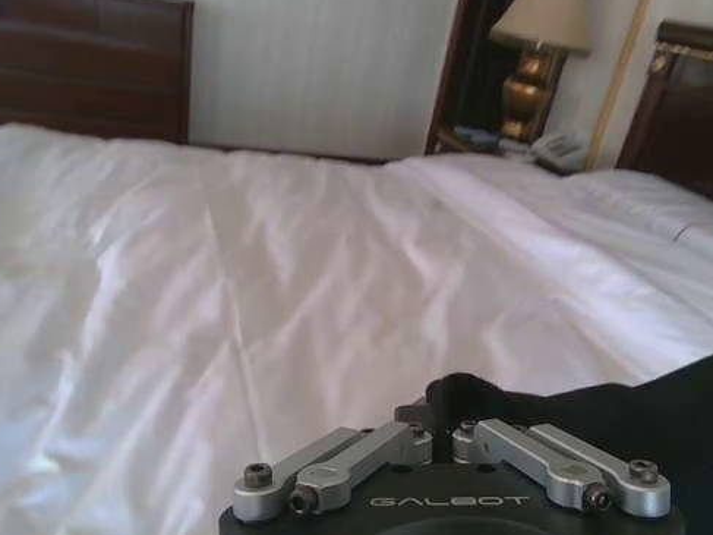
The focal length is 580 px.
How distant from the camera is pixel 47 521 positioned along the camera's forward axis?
514mm

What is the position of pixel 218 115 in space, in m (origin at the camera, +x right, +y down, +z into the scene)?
(-0.788, -0.880, 3.424)

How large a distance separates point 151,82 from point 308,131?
1071 millimetres

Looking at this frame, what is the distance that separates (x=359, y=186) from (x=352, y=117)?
2.306 meters

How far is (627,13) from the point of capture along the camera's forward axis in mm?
2248

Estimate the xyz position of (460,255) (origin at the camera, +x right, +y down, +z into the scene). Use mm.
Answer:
(209, -23, 1144)

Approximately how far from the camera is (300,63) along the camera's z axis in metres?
3.434

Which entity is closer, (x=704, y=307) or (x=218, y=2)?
(x=704, y=307)

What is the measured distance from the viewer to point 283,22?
330.6 centimetres

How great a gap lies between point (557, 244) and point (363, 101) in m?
2.675

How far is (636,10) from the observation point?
220.9cm

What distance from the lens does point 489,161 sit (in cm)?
177.1

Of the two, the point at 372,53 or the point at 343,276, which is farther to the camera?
the point at 372,53

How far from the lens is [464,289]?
3.333 feet

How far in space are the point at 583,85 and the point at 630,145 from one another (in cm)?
45.9

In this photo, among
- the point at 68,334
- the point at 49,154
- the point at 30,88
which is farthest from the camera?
the point at 30,88

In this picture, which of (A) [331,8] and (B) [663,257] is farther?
(A) [331,8]

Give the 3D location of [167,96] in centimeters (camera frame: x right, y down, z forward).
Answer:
(-89.2, -81.4, 283.3)

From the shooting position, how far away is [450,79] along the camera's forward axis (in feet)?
11.775

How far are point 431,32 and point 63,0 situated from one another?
2014mm

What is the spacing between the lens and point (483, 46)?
11.418 feet

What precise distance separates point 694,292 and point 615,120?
152.6 centimetres

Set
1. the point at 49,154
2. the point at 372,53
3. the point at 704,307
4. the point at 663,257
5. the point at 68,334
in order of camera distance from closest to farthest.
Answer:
1. the point at 68,334
2. the point at 704,307
3. the point at 663,257
4. the point at 49,154
5. the point at 372,53
